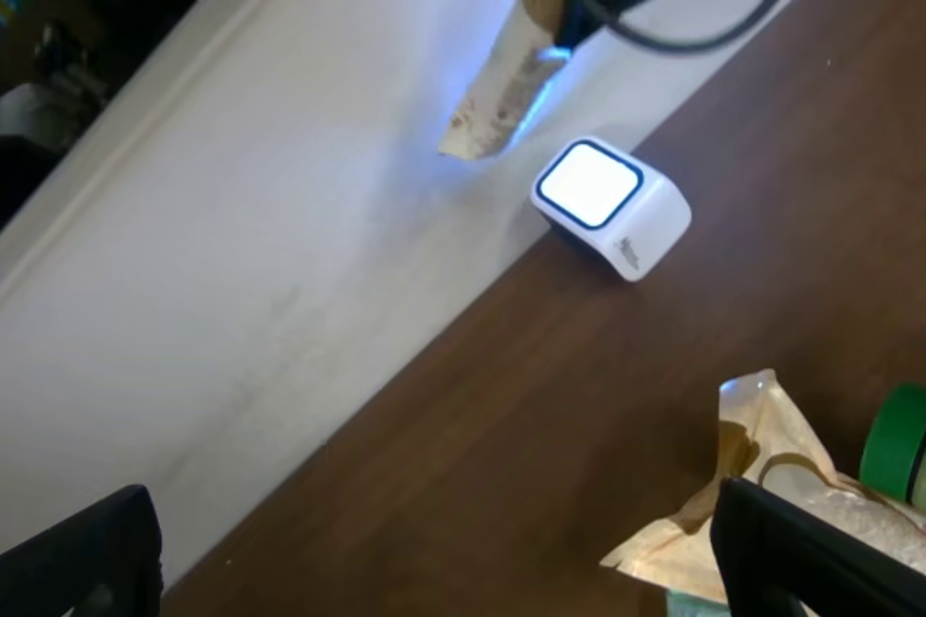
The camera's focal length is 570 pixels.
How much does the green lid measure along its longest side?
Roughly 0.063 metres.
